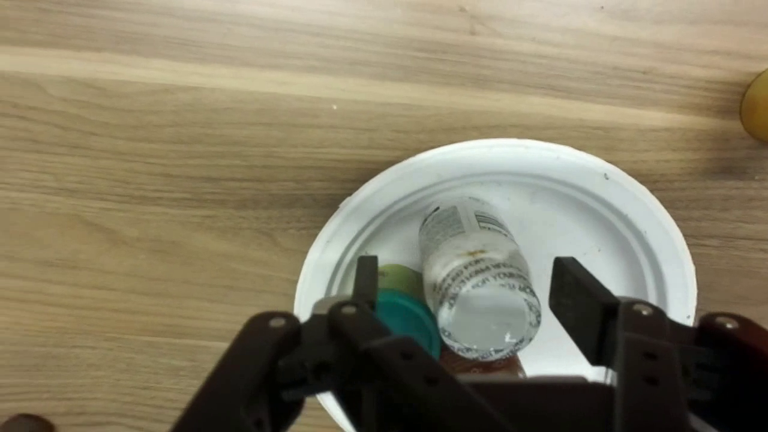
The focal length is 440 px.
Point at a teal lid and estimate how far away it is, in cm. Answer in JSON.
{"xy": [406, 315], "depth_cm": 19.9}
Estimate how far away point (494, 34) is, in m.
0.214
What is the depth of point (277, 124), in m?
0.229
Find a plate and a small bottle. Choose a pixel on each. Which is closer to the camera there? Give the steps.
Plate: pixel (579, 212), depth: about 23.3 cm
Small bottle: pixel (483, 305), depth: about 16.6 cm
Depths: 16.6 < 23.3
Closer: small bottle
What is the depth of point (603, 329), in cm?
13.0
